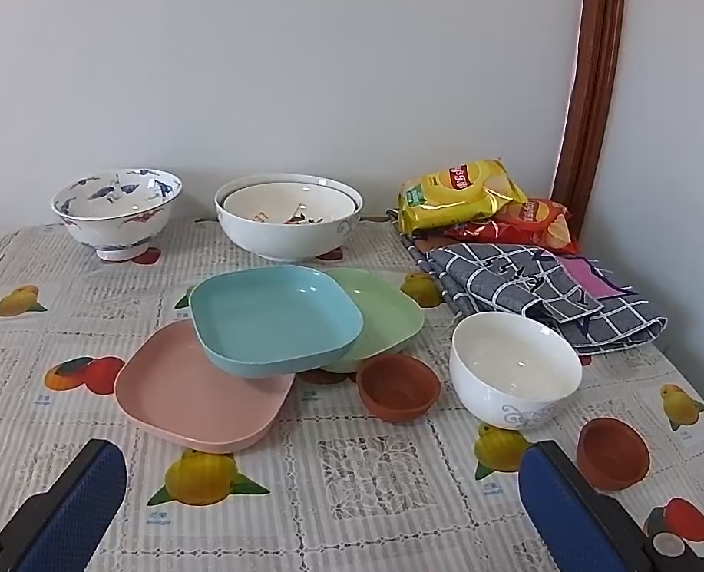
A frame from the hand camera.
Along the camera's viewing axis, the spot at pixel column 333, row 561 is 0.27 meters out.
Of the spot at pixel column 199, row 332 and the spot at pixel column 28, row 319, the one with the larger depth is the spot at pixel column 28, row 319.
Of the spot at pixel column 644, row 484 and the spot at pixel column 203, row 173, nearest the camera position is the spot at pixel column 644, row 484.
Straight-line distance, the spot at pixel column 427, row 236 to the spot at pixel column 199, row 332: 0.41 meters.
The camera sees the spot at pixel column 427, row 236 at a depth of 0.68 meters.
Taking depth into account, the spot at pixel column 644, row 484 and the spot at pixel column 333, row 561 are 0.28 meters apart.
